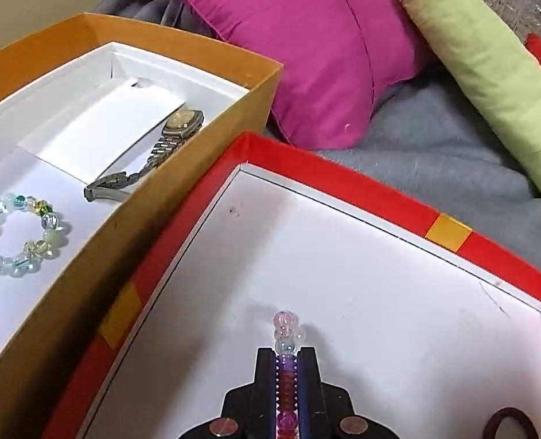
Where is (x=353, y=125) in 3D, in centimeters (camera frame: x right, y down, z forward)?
(6.8, -8.0, 28.3)

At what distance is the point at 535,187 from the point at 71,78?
518mm

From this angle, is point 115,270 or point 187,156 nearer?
point 115,270

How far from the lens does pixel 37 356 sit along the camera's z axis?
0.293 ft

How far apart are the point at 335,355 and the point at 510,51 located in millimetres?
369

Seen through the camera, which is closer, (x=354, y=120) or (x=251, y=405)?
(x=251, y=405)

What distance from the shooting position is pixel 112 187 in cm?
18.4

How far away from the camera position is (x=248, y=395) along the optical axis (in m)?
0.088

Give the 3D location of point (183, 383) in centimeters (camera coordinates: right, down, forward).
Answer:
(-3.6, 6.6, 13.0)

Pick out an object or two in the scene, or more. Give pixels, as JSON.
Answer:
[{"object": "pink bead bracelet", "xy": [288, 391]}, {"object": "orange box", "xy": [11, 333]}]

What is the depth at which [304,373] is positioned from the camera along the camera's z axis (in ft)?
0.320

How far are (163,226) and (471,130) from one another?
39.4cm

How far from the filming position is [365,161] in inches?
10.11

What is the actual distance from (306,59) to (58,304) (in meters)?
0.235

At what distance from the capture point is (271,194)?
21.1cm

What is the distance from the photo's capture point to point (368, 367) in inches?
5.88

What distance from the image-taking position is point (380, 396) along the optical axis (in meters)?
0.140

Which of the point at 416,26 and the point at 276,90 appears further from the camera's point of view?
the point at 416,26
